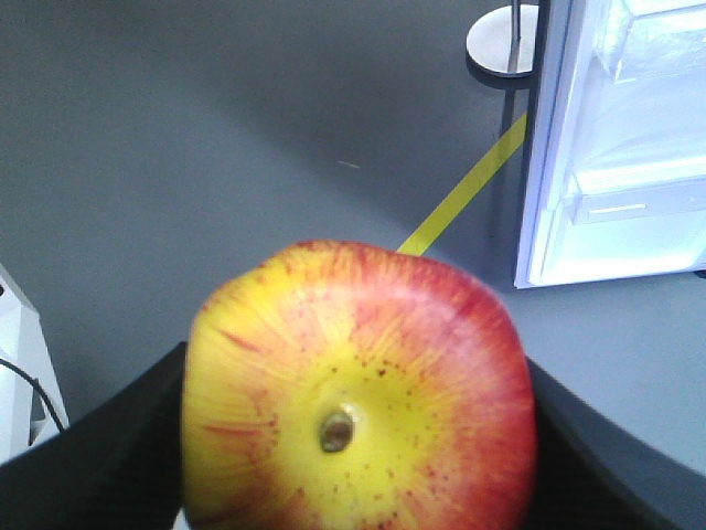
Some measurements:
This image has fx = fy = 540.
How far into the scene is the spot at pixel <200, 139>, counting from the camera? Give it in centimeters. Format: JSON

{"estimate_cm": 162.8}

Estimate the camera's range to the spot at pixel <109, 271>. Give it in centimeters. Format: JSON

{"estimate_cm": 143.2}

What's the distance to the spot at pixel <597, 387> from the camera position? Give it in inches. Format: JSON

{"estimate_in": 40.9}

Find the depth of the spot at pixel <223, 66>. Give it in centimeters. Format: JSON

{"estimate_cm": 179.0}

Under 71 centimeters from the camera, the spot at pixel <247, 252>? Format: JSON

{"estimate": false}

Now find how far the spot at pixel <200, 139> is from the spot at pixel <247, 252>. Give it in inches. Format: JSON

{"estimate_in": 18.1}

